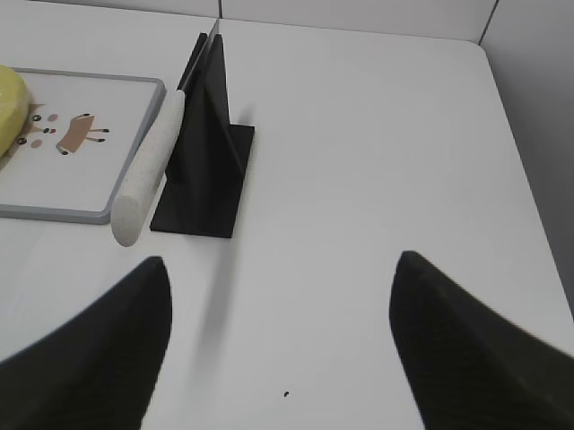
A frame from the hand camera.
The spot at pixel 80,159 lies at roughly 0.472 metres from the camera.
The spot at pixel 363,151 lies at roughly 0.508 metres from the camera.
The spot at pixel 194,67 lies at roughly 0.383 metres from the camera.
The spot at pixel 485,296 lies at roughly 0.398 metres from the camera.
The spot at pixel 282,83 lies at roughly 0.582 metres from the camera.
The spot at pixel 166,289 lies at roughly 0.114 metres from the camera.
